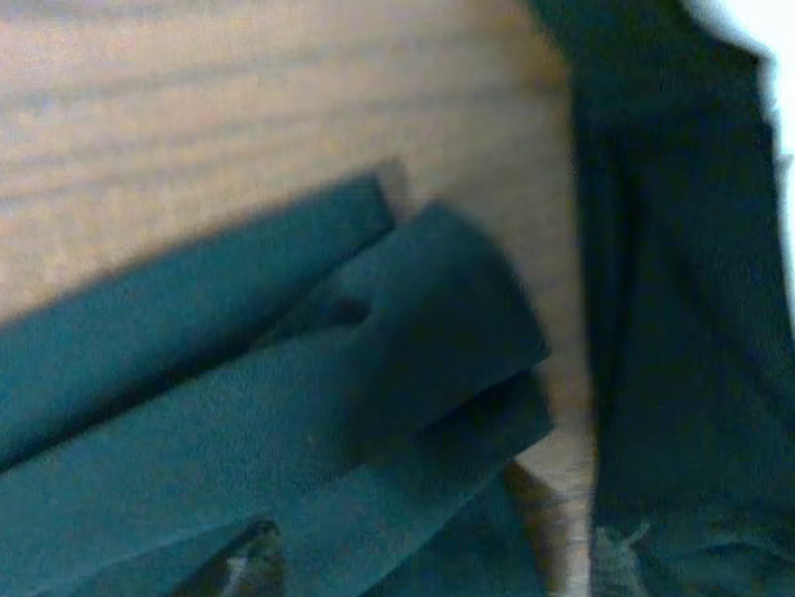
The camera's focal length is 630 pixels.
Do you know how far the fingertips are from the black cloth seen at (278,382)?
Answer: 7 cm from the fingertips.
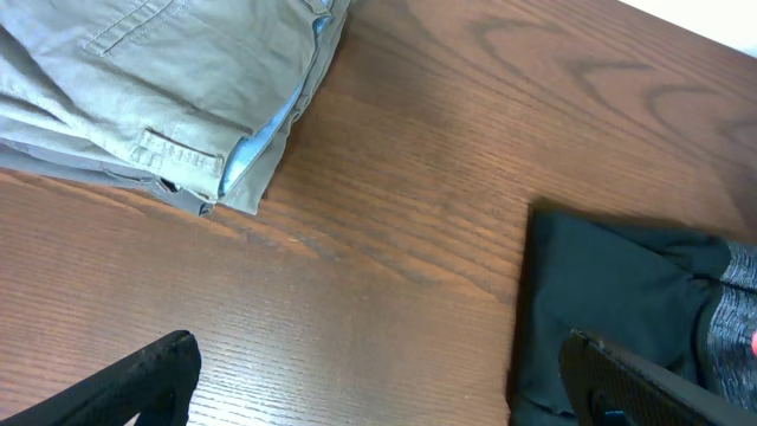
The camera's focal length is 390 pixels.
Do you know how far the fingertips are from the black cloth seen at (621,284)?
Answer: 32 cm from the fingertips.
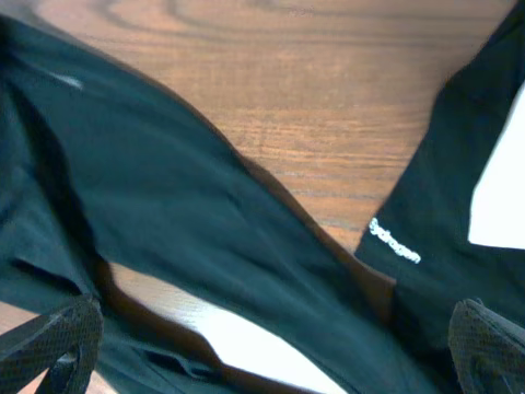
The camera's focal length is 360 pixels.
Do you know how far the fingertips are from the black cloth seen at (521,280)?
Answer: 26 cm from the fingertips.
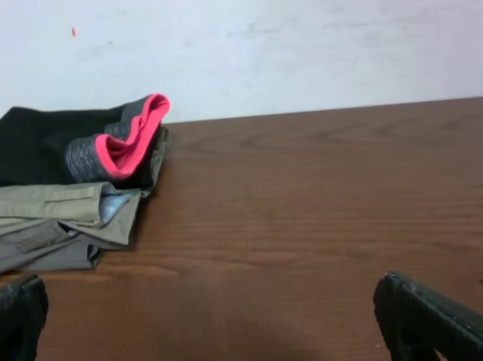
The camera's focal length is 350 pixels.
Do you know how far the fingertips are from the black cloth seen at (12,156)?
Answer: 37 cm from the fingertips.
